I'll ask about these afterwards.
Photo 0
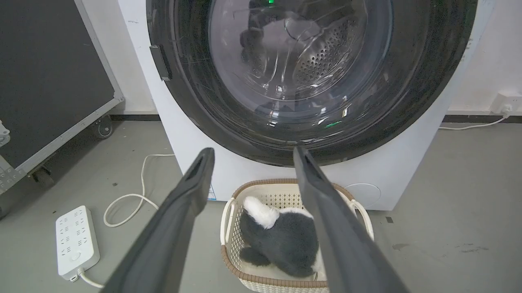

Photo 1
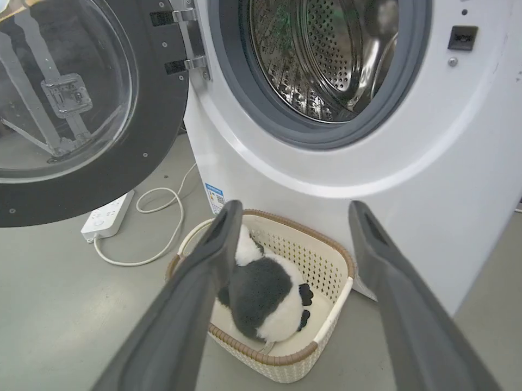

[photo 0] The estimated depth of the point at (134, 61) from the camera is 37.6in.
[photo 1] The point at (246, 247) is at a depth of 20.4in.
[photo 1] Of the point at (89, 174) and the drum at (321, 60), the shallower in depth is the point at (89, 174).
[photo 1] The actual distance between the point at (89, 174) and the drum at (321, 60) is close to 23.3in.
